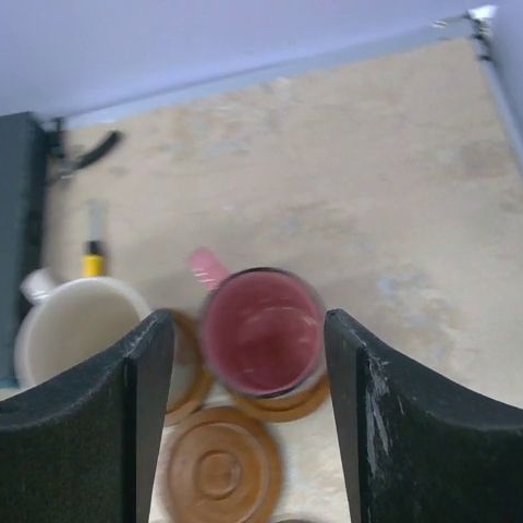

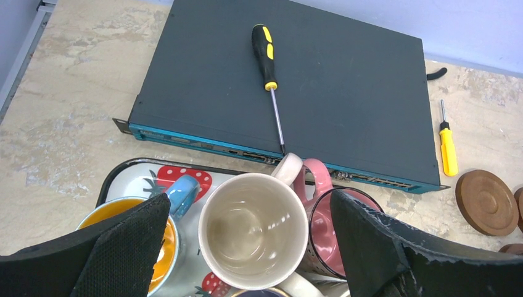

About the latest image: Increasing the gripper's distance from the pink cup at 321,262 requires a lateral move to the left.
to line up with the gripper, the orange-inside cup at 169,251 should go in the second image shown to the right.
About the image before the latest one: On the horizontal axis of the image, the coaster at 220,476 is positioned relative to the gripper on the left.
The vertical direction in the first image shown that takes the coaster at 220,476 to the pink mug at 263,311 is up.
